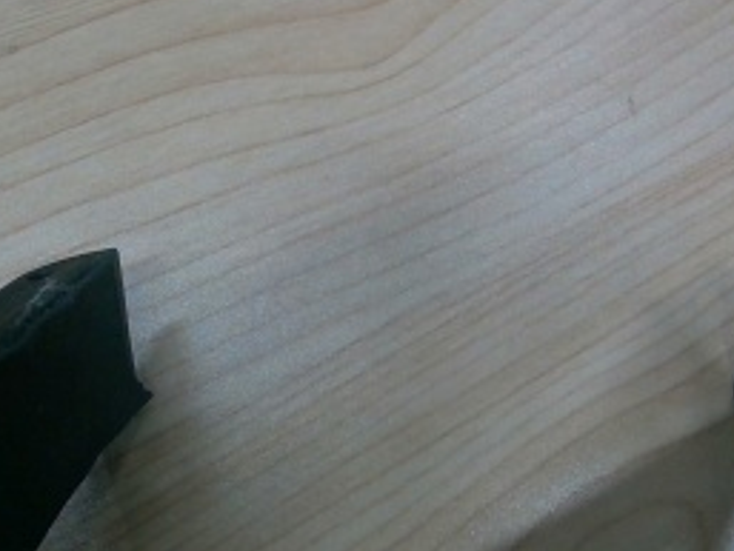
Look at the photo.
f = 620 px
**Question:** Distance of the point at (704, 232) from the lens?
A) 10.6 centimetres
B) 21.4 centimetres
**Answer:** A)

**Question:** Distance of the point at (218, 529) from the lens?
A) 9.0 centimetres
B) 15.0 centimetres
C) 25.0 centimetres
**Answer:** A)

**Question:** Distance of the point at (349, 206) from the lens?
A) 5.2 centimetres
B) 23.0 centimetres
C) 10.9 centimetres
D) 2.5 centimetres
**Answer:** C)

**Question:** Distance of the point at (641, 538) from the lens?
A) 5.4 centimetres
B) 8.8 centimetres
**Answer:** B)

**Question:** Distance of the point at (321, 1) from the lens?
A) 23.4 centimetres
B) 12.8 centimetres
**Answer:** B)

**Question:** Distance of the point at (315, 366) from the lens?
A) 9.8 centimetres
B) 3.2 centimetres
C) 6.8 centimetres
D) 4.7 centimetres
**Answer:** A)

